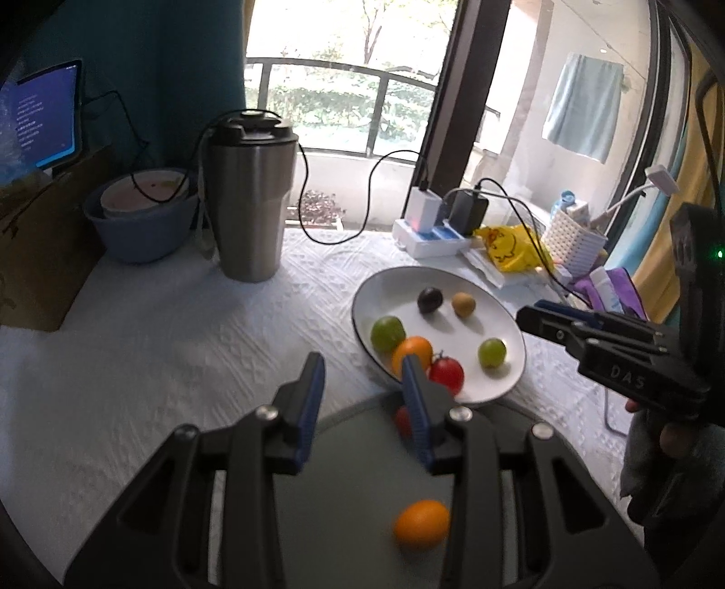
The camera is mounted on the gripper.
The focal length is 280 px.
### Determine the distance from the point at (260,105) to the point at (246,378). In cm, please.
Looks like 175.9 cm.

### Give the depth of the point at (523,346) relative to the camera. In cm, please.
23.7 cm from the camera.

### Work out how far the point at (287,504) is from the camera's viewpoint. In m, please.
0.132 m from the camera.

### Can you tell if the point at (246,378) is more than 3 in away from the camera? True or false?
true

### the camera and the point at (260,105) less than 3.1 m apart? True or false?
true

